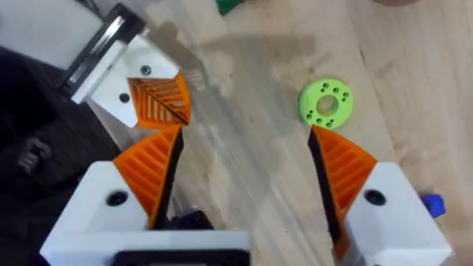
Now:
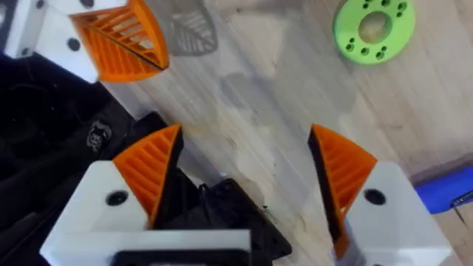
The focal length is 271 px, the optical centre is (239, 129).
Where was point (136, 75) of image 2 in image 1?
[165, 125]
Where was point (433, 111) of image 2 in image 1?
hidden
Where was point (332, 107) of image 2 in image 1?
[291, 158]
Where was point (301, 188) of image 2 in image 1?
[260, 223]
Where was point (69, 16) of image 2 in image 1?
[127, 78]
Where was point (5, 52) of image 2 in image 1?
[71, 98]
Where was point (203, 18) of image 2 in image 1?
[201, 75]
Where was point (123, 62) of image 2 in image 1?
[158, 114]
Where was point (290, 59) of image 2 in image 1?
[264, 118]
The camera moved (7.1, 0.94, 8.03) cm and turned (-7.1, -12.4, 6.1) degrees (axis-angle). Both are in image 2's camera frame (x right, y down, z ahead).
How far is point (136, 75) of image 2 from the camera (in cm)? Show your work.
Same point in image 1: (165, 125)
Lens distortion: small
Corrected for the turn = (165, 125) rotated by (7.1, 12.4, -6.1) degrees = (223, 96)
Parallax in x = 223 - 136 = 87 px
Pixels from centre = 223 - 239 = -16 px
Depth = (focal length * move right - pixels from centre * move ahead) / parallax = (271 * 7.1 - (-16) * 8.03) / 87 = (1924.1 - (-128.48)) / 87 = 2052.58 / 87 = 23.6 cm
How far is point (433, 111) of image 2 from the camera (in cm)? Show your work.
Same point in image 1: hidden, so can't triangulate
Depth: about 38.0 cm
